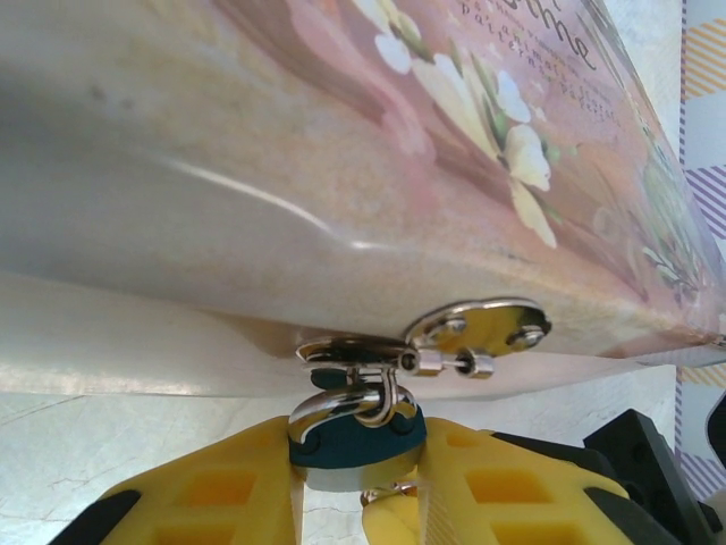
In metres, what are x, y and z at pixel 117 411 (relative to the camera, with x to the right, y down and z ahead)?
(-0.082, 0.047, 0.152)

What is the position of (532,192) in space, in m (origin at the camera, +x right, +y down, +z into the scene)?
(0.027, -0.013, 0.069)

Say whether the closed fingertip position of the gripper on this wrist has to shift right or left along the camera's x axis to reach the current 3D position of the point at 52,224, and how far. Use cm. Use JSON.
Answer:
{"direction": "left", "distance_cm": 2.7}

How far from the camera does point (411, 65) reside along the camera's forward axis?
58 mm

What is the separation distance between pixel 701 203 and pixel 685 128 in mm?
97

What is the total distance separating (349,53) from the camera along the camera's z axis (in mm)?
50

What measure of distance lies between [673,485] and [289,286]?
0.480 ft

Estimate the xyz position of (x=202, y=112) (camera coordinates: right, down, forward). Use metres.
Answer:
(-0.013, -0.013, 0.036)

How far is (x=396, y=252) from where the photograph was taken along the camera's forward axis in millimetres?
46

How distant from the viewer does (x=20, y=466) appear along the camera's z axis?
136 millimetres

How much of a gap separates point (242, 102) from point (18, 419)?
0.147 meters

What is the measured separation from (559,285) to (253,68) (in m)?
0.049

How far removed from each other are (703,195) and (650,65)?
19.4 centimetres

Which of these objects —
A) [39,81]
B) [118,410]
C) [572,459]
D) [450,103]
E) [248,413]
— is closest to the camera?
[39,81]

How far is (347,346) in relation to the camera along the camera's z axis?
68mm

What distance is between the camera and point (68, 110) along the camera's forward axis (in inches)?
1.28

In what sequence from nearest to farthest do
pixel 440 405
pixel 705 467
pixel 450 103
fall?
1. pixel 450 103
2. pixel 440 405
3. pixel 705 467

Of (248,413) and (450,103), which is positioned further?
(248,413)

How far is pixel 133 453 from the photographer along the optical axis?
15.5 centimetres

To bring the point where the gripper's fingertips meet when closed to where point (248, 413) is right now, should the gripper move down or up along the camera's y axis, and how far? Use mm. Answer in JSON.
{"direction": "down", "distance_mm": 22}

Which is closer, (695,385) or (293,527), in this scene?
(293,527)

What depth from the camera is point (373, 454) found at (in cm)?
7.5

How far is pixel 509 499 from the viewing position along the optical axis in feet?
0.226

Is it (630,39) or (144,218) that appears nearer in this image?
(144,218)

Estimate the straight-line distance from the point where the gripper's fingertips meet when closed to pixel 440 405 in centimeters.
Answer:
17.3

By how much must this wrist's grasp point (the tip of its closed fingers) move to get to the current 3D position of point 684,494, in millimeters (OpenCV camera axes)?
(98, 31, 40)

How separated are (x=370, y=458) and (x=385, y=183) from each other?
0.049 meters
